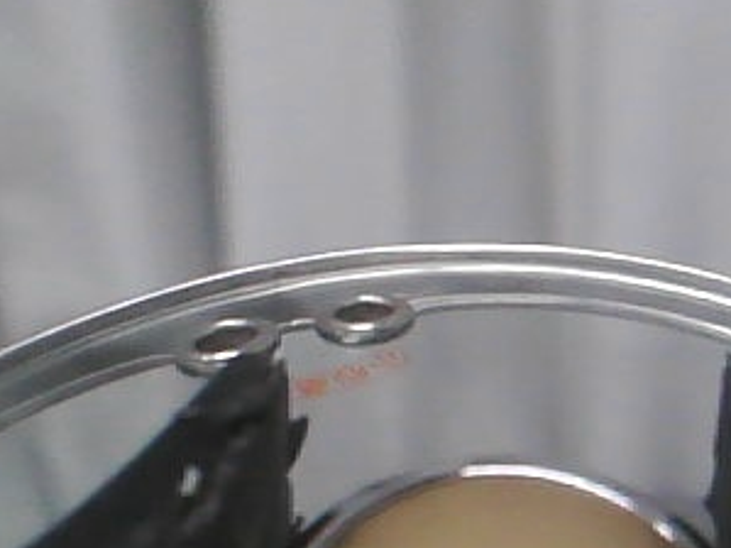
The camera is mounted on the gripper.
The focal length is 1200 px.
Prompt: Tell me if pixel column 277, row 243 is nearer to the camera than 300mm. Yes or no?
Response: No.

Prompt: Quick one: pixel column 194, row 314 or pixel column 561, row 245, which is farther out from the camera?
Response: That would be pixel column 561, row 245.

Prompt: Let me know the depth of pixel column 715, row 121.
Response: I'd say 528mm.

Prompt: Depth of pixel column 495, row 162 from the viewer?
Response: Somewhere near 544mm.

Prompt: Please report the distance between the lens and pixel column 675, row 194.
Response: Maybe 550mm.

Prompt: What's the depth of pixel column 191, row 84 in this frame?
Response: Estimated at 516mm.

